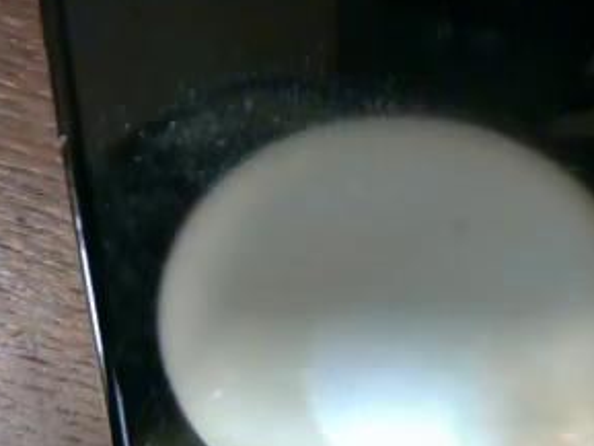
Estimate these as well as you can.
Can you tell how far the spot at pixel (194, 309) is from the camera? Use a full sentence.
The estimated depth of the spot at pixel (194, 309) from the camera is 0.077 m.
What's the distance from my viewpoint to the spot at pixel (531, 436)? Use a full sentence.
From where the picture was taken, the spot at pixel (531, 436) is about 0.074 m away.
Tell me the distance from the viewpoint to the spot at pixel (167, 422). Use a full sentence.
The distance from the camera to the spot at pixel (167, 422) is 0.086 m.
The spot at pixel (241, 161) — depth? Use a full sentence.
The spot at pixel (241, 161) appears at a camera distance of 0.072 m.
Give me the direct distance from the spot at pixel (81, 62) to the spot at pixel (128, 136). Use a full sentence.
The spot at pixel (81, 62) and the spot at pixel (128, 136) are 0.008 m apart.
